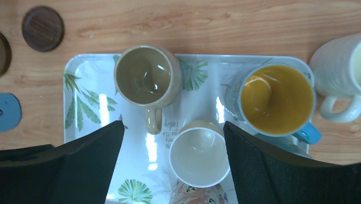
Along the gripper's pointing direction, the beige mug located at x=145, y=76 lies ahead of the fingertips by 0.16 m.
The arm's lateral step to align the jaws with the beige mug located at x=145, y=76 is 0.05 m to the left.
